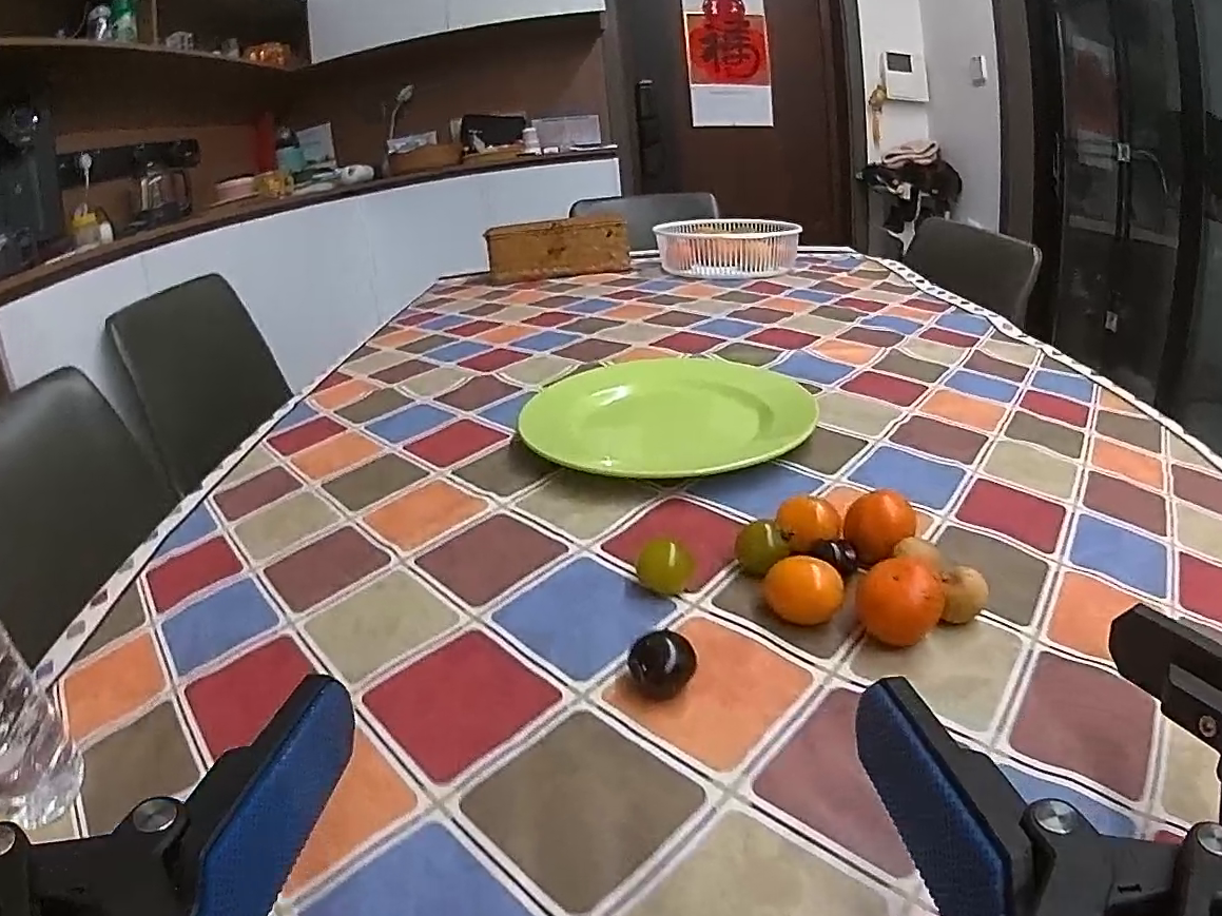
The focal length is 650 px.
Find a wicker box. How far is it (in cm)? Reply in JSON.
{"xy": [555, 248], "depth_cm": 108.2}
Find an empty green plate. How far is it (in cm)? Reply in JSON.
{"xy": [667, 415], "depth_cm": 49.7}
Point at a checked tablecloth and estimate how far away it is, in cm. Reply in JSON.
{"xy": [507, 838], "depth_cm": 20.2}
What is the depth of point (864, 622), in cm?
26.4
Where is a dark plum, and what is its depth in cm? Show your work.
Location: (661, 664)
Edge pixels: (634, 691), (686, 639)
Span in pixels = √((686 − 634)² + (691 − 639)²) = 74 px
Physical span ≈ 3.0 cm
Distance from the camera = focal length × physical span / span in pixels = 650 × 3.0 / 74 = 26.4 cm
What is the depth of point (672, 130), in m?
2.246
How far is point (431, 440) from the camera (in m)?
0.509
